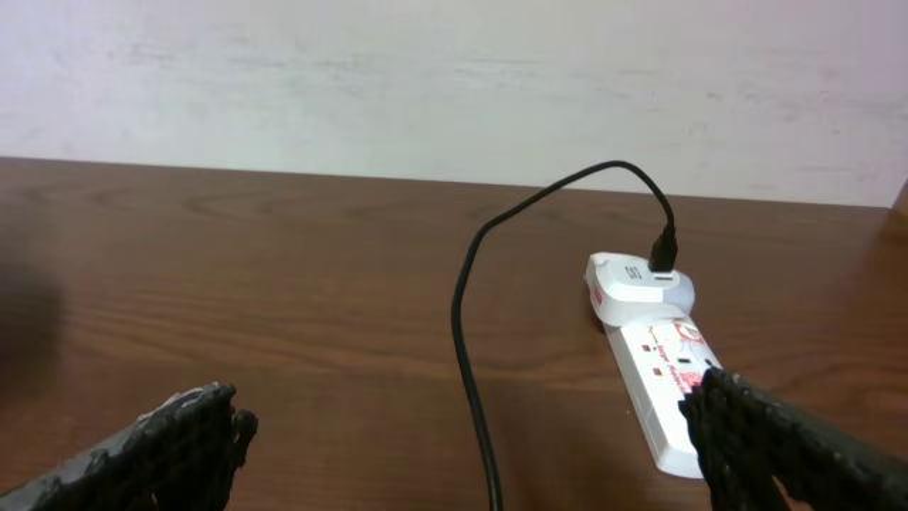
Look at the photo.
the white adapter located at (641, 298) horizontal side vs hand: Right
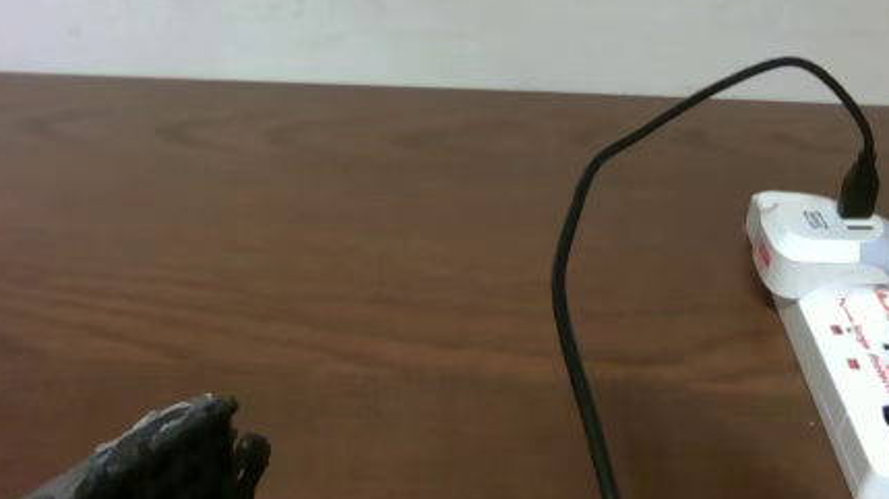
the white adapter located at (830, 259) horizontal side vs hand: Right
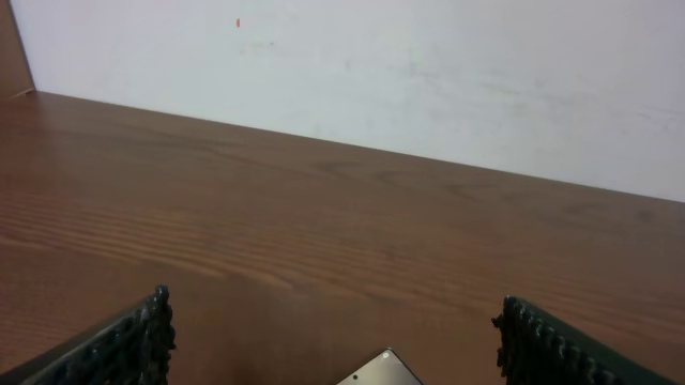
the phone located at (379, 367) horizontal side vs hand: Right
